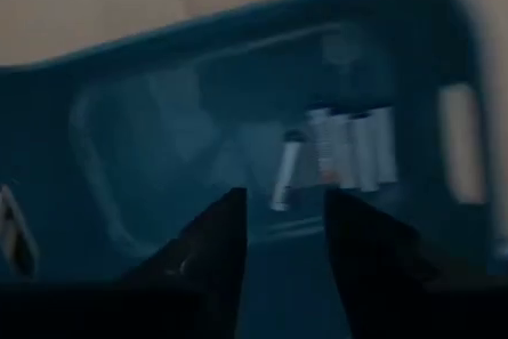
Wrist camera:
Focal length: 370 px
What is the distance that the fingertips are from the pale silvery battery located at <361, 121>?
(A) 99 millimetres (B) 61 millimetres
(A) 99 millimetres
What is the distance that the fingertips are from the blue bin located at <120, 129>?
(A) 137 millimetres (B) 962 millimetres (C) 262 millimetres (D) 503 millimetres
(A) 137 millimetres
